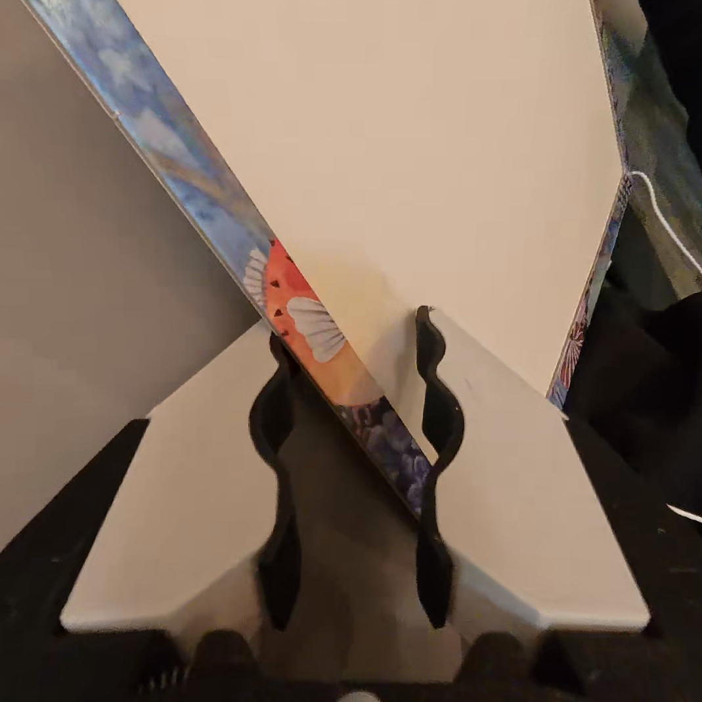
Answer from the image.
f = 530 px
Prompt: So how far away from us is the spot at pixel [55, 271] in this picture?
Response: approximately 12.1 cm

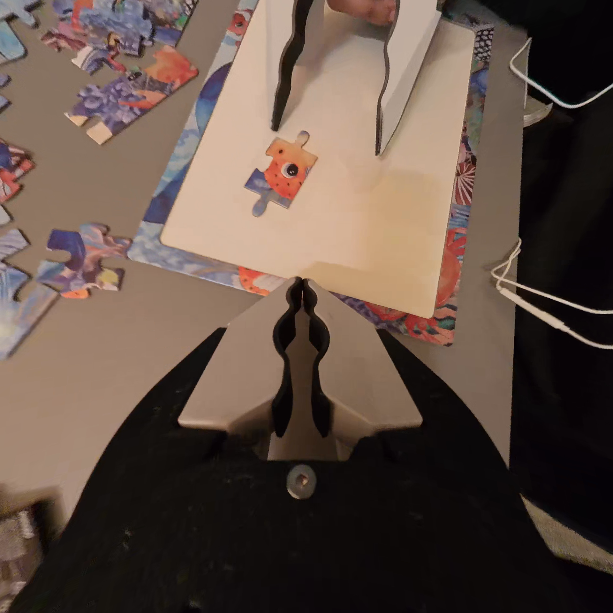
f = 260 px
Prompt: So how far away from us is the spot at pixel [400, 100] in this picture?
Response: approximately 15.0 cm

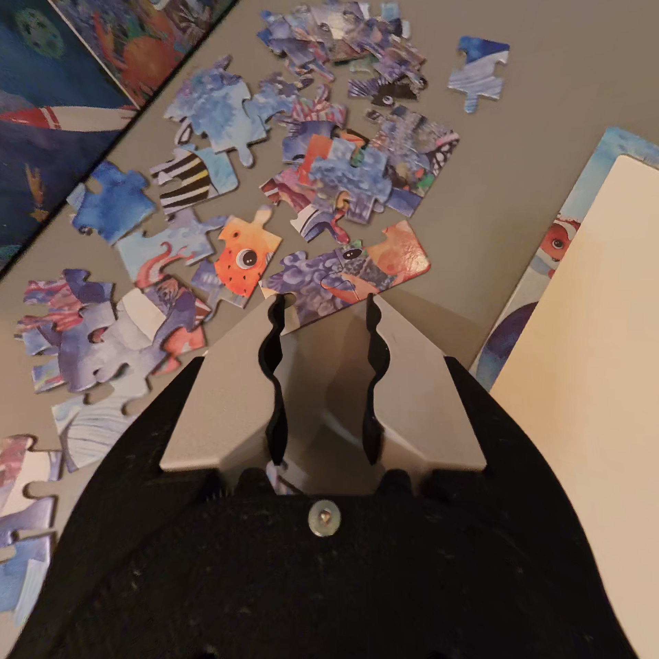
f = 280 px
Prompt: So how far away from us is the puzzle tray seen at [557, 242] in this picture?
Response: approximately 15.9 cm

